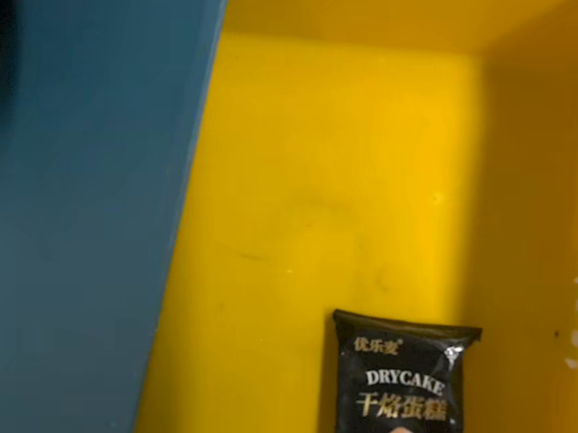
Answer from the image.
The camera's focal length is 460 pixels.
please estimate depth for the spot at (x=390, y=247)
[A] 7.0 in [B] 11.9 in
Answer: [A] 7.0 in
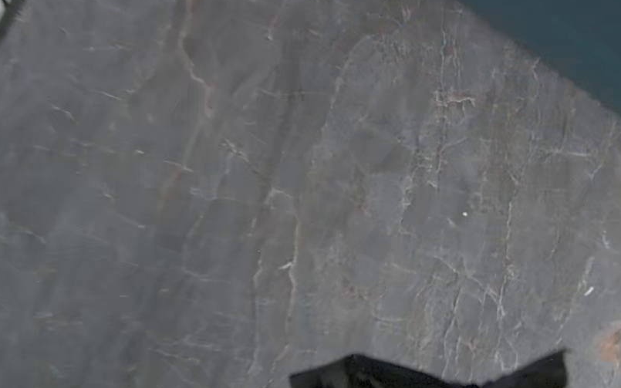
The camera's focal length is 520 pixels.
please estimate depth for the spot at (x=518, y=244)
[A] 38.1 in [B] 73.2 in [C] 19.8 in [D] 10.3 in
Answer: [D] 10.3 in
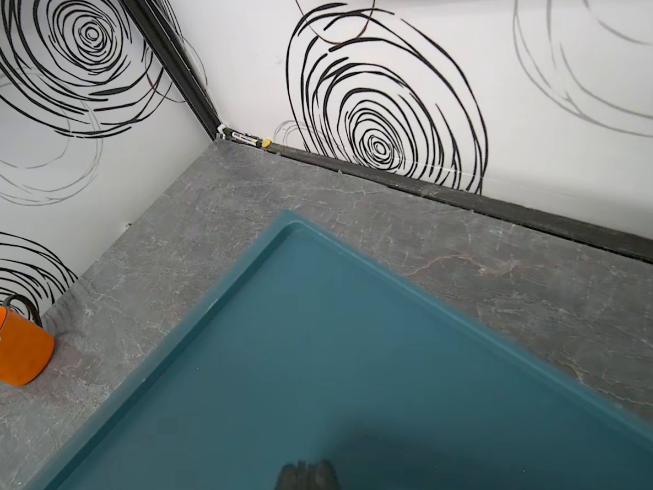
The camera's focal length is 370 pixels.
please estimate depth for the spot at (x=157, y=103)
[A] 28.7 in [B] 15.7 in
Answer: [A] 28.7 in
